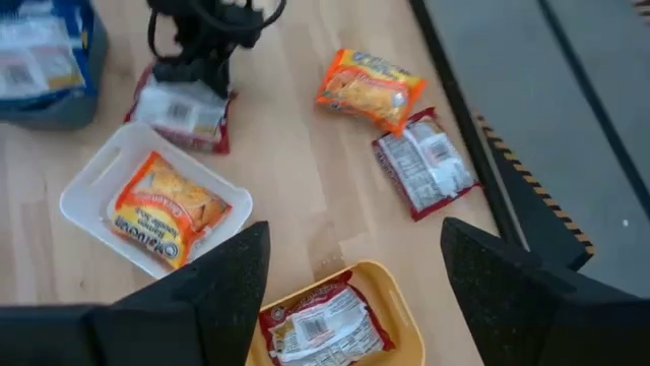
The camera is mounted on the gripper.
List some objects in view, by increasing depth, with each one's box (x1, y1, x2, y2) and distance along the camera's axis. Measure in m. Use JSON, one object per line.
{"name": "red and white packet", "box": [259, 271, 395, 366], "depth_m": 0.404}
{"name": "white plastic container", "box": [60, 124, 253, 279], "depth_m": 0.409}
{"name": "orange snack packet", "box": [113, 151, 232, 269], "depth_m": 0.415}
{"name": "yellow plastic container", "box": [247, 261, 426, 366], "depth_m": 0.441}
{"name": "red and white packet", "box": [124, 65, 236, 155], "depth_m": 0.467}
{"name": "red and white packet", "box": [372, 108, 478, 222], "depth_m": 0.476}
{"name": "orange snack packet", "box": [315, 49, 426, 136], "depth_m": 0.494}

